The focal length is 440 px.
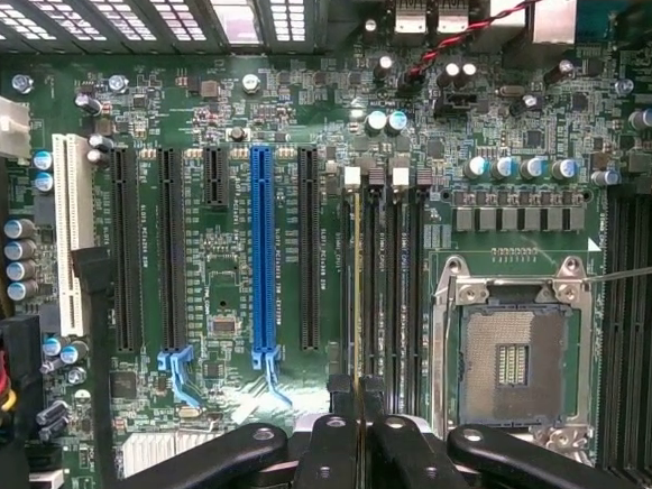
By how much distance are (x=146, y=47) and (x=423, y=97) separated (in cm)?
12.3

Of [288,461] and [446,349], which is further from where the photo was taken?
[446,349]

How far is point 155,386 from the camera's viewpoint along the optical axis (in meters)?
0.204

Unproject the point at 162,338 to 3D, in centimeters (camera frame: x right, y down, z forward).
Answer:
(-7.5, 4.3, 20.1)

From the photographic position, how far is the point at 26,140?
19.2 centimetres

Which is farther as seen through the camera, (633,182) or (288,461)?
(633,182)

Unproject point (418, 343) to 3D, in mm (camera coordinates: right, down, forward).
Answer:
(43, 46, 204)

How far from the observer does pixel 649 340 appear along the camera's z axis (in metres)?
0.207

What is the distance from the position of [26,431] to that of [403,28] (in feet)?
0.769

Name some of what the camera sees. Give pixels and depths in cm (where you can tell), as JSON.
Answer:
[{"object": "green motherboard", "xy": [230, 270], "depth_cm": 20.2}, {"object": "silver CPU socket", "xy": [515, 354], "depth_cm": 20.5}, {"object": "thin green circuit-board stick", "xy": [357, 293]}]

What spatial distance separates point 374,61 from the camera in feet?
0.652

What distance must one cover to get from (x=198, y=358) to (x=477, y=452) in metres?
0.144

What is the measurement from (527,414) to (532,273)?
67 mm

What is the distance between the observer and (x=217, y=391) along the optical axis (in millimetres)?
204

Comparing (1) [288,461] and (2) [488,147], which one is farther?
(2) [488,147]

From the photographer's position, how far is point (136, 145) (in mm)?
198

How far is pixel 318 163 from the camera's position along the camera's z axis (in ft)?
0.628

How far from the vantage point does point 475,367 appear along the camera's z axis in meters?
0.205
